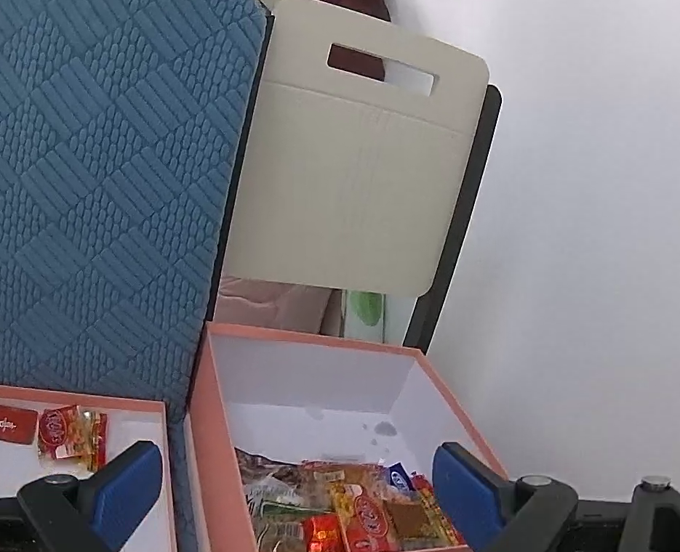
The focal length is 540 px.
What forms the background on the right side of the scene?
A plain white wall forms the background on the right side.
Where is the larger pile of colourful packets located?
Inside the deeper pink-rimmed box
Please tell me the depth of the blue quilted cushion near <82, 160> as seen from the camera. Roughly is fine.
~51 cm
What's the camera's distance to the spot near <358, 160>? Roughly is fine.
~65 cm
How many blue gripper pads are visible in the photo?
There are two blue gripper pads visible.
